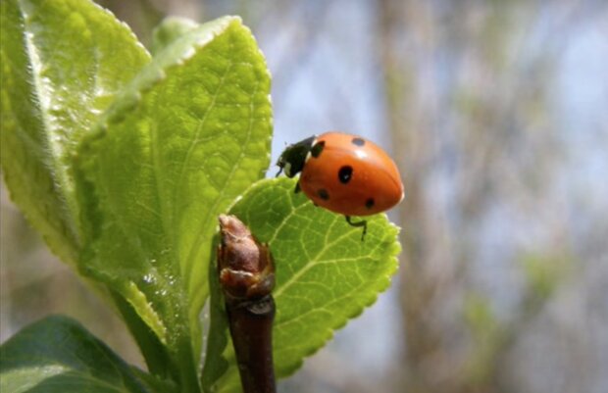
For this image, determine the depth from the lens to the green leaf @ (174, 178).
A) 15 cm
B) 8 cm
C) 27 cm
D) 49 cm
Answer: B)
